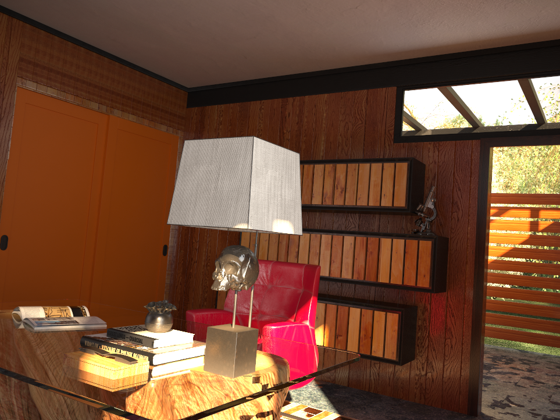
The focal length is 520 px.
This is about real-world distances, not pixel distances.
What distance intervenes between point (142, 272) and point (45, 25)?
2.26 metres

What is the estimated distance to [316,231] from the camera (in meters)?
3.99

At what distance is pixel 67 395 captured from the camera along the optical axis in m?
1.34

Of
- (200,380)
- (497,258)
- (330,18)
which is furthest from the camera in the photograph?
(497,258)

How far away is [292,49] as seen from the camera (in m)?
4.01

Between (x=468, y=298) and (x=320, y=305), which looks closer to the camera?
(x=468, y=298)

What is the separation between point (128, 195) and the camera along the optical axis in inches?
184

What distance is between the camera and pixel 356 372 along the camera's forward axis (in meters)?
4.02

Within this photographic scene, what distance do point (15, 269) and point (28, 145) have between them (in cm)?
94

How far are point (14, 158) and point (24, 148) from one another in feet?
0.40

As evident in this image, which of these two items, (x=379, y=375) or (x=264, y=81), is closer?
(x=379, y=375)

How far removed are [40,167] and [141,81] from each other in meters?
1.28

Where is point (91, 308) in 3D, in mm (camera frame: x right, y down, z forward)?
(-1021, 534, 2790)

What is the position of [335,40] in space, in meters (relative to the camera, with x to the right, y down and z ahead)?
(0.41, -1.24, 3.77)

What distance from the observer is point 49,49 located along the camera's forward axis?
3935 millimetres

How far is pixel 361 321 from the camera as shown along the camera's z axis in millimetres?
3699

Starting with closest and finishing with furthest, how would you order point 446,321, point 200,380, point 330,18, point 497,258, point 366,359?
1. point 200,380
2. point 330,18
3. point 446,321
4. point 366,359
5. point 497,258

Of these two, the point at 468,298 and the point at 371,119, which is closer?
the point at 468,298

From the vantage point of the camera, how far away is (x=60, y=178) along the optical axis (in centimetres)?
411

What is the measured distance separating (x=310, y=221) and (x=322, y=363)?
250 cm

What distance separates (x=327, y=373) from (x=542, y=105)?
254 centimetres

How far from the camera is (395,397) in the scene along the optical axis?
384 cm

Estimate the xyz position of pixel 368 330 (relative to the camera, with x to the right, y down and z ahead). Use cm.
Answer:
(63, 85, 366)
